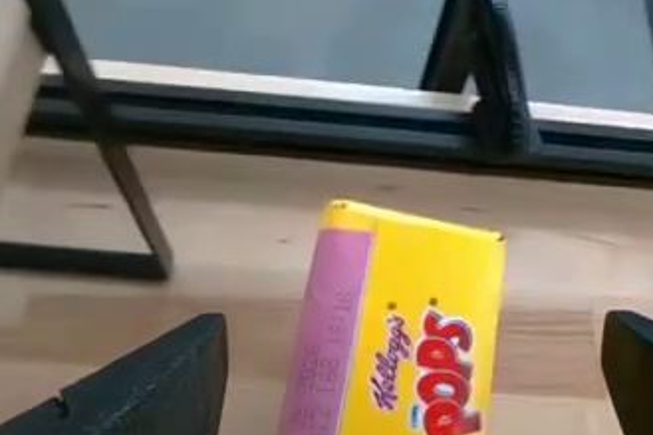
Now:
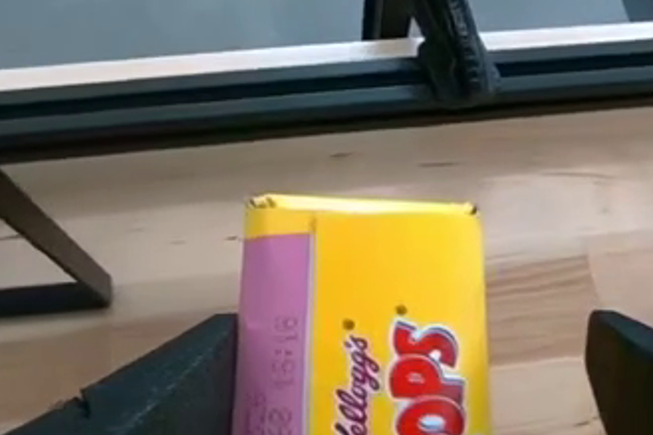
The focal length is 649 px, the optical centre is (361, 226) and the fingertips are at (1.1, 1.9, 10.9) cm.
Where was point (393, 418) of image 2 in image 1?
[415, 380]
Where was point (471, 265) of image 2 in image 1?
[493, 280]
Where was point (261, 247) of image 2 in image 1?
[331, 237]
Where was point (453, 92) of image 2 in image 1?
[496, 148]
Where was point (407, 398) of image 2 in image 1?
[428, 368]
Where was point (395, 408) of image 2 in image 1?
[418, 373]
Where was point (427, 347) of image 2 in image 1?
[449, 333]
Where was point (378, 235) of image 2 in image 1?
[424, 242]
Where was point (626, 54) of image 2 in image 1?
out of view
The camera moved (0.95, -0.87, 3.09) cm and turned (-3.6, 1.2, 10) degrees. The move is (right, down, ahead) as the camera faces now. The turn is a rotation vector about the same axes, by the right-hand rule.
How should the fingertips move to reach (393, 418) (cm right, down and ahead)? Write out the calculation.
Same point in image 1: (415, 380)
Lens distortion: small
Without the rotation = (415, 380) rotated by (3.6, -1.2, -10) degrees = (423, 327)
Parallax in y = 327 - 418 = -91 px
Pixels from centre = 327 - 226 = 101 px
Depth = (focal length * move down - pixels from centre * move ahead) / parallax = (649 * (-0.87) - 101 * 3.09) / (-91) = (-564.63 - 312.09) / (-91) = -876.72 / (-91) = 9.6 cm
Right of the camera = (x - centre x) * depth / focal length = (393 - 361) * 9.6 / 649 = 0.5 cm
Down from the camera = (y - centre y) * depth / focal length = (418 - 226) * 9.6 / 649 = 2.8 cm
Offset = (right, down, depth) - fingertips = (0.5, 2.8, 9.6) - (1.1, 1.9, 10.9) = (-0.6, 0.9, -1.3) cm
Between the fingers? yes
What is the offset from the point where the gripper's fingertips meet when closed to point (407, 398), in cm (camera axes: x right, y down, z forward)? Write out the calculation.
Same point in image 1: (428, 368)
Lens distortion: small
Without the rotation = (428, 368) rotated by (3.6, -1.2, -10) degrees = (433, 313)
Parallax in y = 313 - 398 = -85 px
Pixels from centre = 313 - 226 = 87 px
Depth = (focal length * move down - pixels from centre * move ahead) / parallax = (649 * (-0.87) - 87 * 3.09) / (-85) = (-564.63 - 268.83) / (-85) = -833.46 / (-85) = 9.8 cm
Right of the camera = (x - centre x) * depth / focal length = (407 - 361) * 9.8 / 649 = 0.7 cm
Down from the camera = (y - centre y) * depth / focal length = (398 - 226) * 9.8 / 649 = 2.6 cm
Offset = (right, down, depth) - fingertips = (0.7, 2.6, 9.8) - (1.1, 1.9, 10.9) = (-0.4, 0.7, -1.1) cm
Between the fingers? yes
